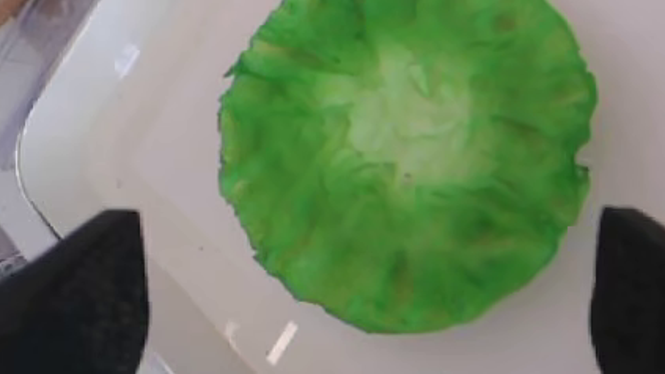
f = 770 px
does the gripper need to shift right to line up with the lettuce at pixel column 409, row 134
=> yes
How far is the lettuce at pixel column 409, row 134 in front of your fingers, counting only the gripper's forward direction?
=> The axial distance from the jaws to the lettuce at pixel column 409, row 134 is 109mm.
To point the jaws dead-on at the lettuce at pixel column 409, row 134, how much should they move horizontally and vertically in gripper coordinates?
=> In the gripper's own frame, pointing the fingers straight at the lettuce at pixel column 409, row 134 calls for a shift of 13mm right and 27mm down.
